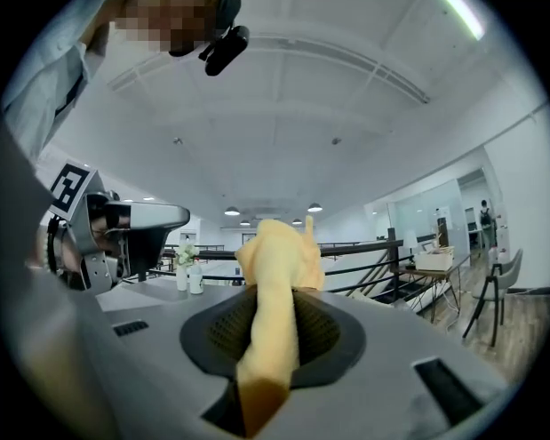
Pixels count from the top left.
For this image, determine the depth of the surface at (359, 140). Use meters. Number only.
2.76
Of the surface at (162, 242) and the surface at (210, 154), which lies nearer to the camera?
surface at (162, 242)
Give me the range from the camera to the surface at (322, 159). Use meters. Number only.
3.61
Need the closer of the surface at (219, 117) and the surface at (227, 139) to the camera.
surface at (219, 117)
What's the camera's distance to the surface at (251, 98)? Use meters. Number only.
1.90
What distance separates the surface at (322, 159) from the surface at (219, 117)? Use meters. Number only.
2.88
